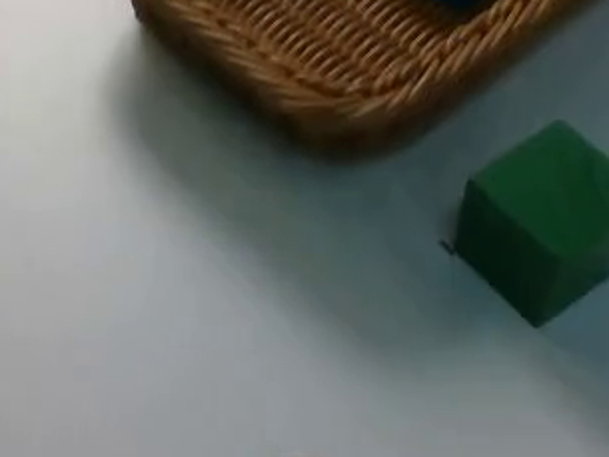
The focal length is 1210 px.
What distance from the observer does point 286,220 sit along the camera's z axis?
502mm

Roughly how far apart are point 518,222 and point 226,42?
130 mm

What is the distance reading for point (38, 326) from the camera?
46.9 centimetres

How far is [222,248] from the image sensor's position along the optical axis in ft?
1.617

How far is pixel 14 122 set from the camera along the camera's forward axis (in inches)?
20.76

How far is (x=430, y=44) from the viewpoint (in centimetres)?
54.6

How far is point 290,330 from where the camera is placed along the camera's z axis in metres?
0.471

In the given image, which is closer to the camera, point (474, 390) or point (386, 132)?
point (474, 390)

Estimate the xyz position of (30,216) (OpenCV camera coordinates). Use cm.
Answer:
(-11.2, -0.5, 49.9)

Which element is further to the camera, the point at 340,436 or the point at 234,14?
the point at 234,14

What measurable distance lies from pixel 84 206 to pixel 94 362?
74 mm

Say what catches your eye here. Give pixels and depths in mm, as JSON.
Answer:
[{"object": "basket", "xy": [240, 40], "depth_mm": 467}, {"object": "green cube", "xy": [552, 220], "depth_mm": 443}]

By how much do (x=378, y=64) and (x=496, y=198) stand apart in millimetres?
115

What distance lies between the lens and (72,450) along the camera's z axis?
44.0 cm

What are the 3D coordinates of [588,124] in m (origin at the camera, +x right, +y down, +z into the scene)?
(0.125, -0.046, 0.538)

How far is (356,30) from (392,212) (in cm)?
9.5

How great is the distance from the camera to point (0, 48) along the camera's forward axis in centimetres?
55.2
